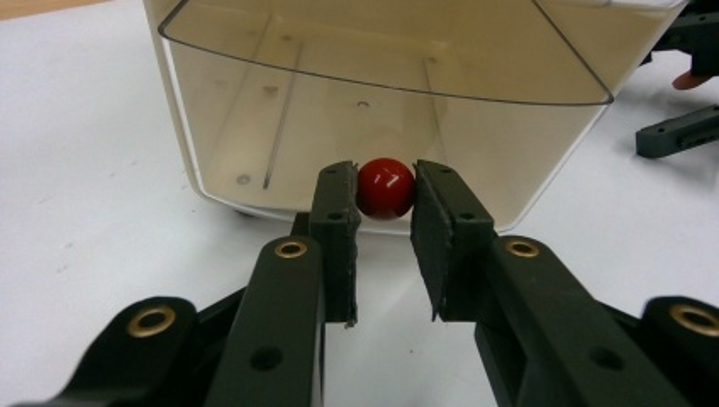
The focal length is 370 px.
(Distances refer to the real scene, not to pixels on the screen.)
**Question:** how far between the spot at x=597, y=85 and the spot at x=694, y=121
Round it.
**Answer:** 16 cm.

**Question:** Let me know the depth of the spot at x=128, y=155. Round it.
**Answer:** 17 cm.

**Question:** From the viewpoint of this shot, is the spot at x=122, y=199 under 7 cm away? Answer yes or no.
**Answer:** No.

